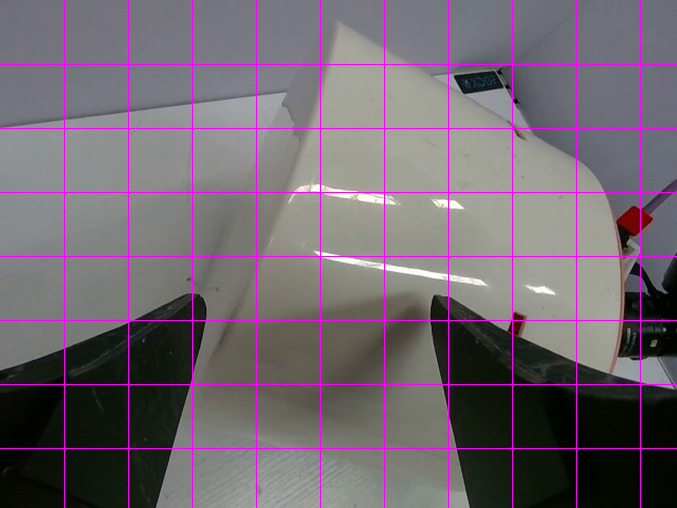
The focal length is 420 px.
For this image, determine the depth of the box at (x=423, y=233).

5.8 in

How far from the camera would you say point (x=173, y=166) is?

15.0 in

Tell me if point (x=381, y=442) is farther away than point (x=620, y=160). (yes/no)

no

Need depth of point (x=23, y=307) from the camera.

11.7 in

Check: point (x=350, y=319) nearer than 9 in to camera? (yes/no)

yes

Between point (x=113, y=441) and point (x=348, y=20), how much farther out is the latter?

12.4 in

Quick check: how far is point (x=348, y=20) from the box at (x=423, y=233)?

13.5 in

